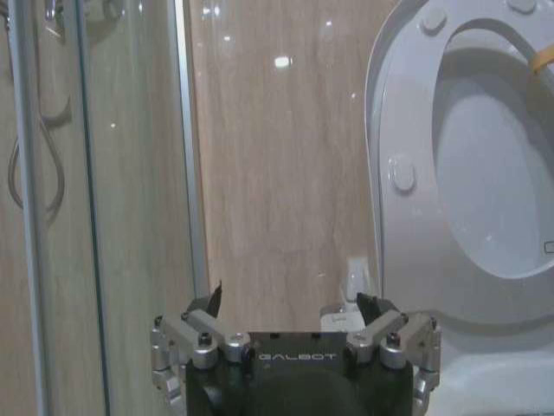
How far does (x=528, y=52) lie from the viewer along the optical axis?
1.430 feet

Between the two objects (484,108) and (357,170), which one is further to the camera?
(357,170)

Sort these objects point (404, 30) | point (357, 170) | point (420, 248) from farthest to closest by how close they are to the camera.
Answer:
point (357, 170) > point (404, 30) > point (420, 248)

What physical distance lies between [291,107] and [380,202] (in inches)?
16.20

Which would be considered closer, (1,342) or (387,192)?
(387,192)

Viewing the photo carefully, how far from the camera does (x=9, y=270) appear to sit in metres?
0.821

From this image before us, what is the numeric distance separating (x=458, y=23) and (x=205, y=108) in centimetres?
58.0

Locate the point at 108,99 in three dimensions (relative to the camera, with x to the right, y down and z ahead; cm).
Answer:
(-49.9, -24.8, 81.2)

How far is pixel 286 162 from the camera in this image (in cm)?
73.3

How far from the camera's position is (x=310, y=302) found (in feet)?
2.311

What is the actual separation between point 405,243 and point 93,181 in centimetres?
45.0

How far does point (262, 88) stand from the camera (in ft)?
2.463

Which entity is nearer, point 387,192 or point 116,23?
point 387,192

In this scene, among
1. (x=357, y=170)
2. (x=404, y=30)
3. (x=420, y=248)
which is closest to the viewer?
(x=420, y=248)

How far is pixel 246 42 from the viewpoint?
2.498ft

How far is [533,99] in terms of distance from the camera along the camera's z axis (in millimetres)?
453

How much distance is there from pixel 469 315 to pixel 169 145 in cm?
72.6

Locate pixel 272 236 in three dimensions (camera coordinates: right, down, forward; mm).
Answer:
(-19, 46, 724)

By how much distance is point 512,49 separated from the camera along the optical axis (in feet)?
1.495

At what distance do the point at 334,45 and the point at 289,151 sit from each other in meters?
0.247

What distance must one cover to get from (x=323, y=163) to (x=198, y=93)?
14.41 inches

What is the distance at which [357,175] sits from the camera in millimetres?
718

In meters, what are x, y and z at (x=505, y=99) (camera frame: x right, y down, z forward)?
(0.398, -0.150, 0.487)
